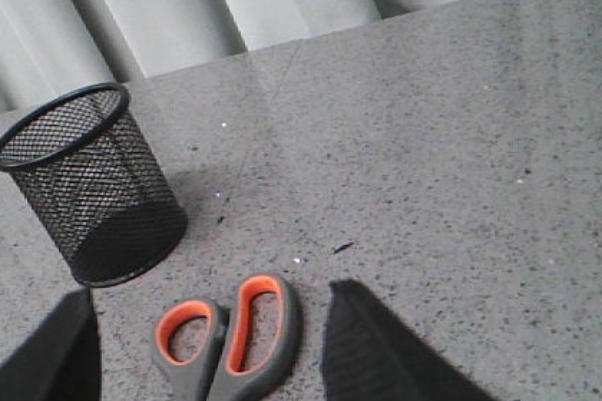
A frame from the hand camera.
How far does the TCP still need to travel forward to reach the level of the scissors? 154 mm or so.
